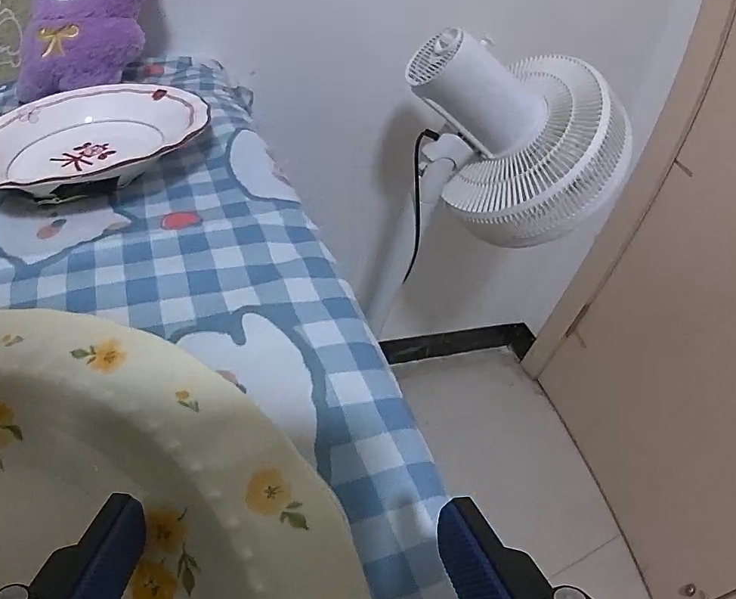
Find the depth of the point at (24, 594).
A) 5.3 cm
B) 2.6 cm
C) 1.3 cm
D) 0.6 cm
A) 5.3 cm
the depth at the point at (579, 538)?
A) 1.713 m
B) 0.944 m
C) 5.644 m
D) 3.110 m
B) 0.944 m
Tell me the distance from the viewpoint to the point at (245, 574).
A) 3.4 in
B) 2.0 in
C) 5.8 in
A) 3.4 in
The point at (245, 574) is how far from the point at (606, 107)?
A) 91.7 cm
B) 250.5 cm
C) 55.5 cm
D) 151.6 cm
C) 55.5 cm
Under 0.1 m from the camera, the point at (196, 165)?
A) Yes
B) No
B) No
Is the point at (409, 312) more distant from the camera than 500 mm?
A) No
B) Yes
B) Yes
